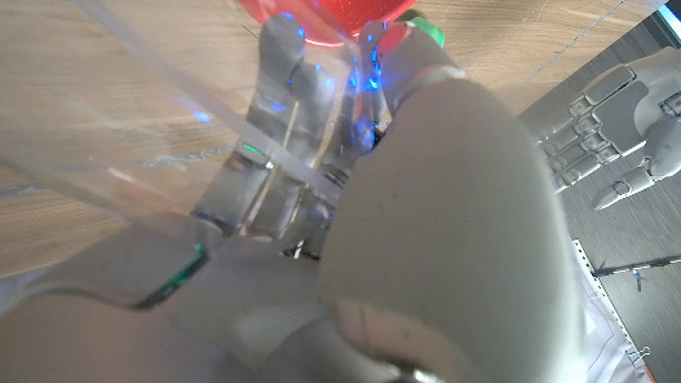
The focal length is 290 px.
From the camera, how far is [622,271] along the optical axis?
1571mm

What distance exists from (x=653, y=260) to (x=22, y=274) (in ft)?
7.971

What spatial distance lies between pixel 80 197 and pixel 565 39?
828mm

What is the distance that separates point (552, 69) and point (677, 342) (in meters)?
1.909

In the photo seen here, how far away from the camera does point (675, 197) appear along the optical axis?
1.326 meters

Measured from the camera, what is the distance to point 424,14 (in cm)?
33.4

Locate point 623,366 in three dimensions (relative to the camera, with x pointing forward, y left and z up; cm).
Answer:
(80.1, -85.2, -48.7)

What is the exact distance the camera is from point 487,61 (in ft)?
1.615

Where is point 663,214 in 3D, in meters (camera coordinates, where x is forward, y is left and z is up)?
(1.374, -1.689, -0.110)

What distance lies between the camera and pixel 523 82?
25.46 inches

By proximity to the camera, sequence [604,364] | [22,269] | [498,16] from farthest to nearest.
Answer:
[604,364]
[22,269]
[498,16]

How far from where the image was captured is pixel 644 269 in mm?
1491

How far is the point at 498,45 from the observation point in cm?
45.7

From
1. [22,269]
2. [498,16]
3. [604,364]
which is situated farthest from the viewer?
[604,364]

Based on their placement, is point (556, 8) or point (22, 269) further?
point (22, 269)

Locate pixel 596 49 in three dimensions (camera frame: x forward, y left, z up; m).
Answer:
(0.652, -0.622, 0.317)

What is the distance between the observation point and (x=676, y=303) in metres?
1.423

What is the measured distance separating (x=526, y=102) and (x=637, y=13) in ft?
0.903

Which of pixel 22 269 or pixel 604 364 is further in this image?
pixel 604 364

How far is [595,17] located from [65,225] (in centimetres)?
92.3

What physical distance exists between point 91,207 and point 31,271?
0.213 meters

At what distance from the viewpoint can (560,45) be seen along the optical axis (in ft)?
1.808
